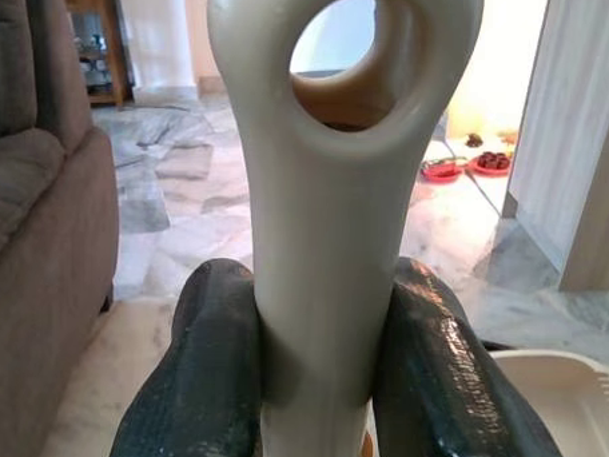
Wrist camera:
Q: What's the depth to the point at (265, 199) in millimeters? Roughly is fine.
A: 69 millimeters.
Q: What's the depth to the point at (297, 174) in millimeters? Roughly is fine.
A: 64 millimeters.
Q: What's the depth to the point at (606, 392) in millimeters? Roughly is fine.
A: 519 millimeters.
Q: What's the depth to the point at (43, 254) in millimeters? Roughly is fine.
A: 846 millimeters.
